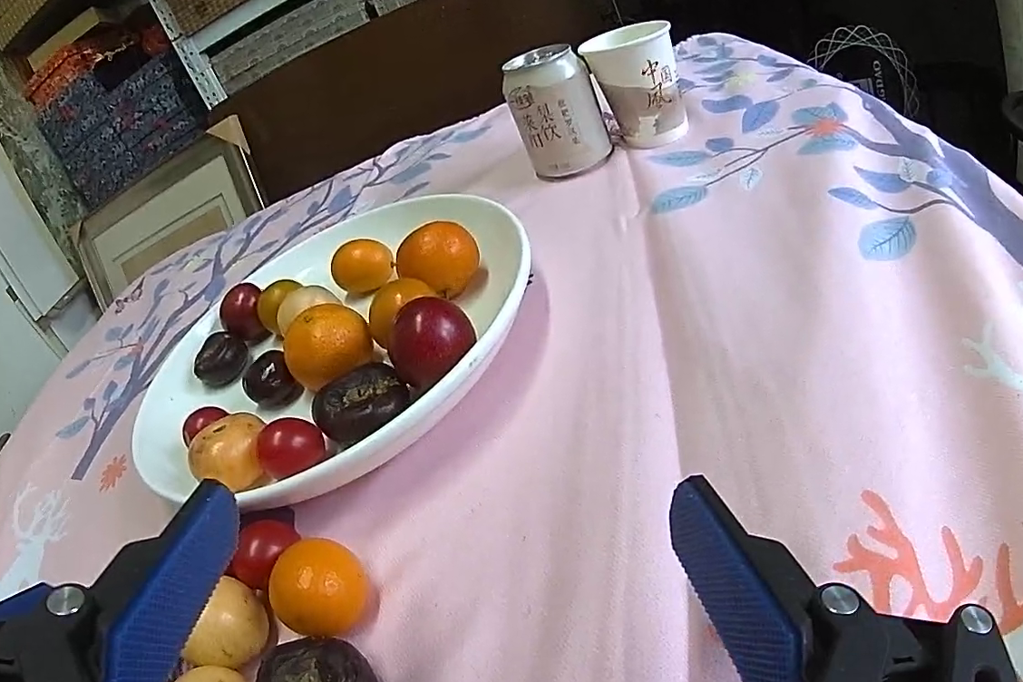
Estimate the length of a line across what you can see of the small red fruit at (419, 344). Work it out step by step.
True size ≈ 3.8 cm
Edge pixels: (395, 369), (458, 306)
Size in pixels = sqrt((458 - 395)^2 + (369 - 306)^2) = 89 px
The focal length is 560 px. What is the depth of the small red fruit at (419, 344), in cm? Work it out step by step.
Depth = focal length * true size / size in pixels = 560 * 3.8 / 89 = 23.9 cm
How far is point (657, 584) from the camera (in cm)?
15.0
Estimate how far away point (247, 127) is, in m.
1.17
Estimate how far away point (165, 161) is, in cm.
125.5
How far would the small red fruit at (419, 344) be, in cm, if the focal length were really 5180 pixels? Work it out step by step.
Depth = focal length * true size / size in pixels = 5180 * 3.8 / 89 = 221.2 cm
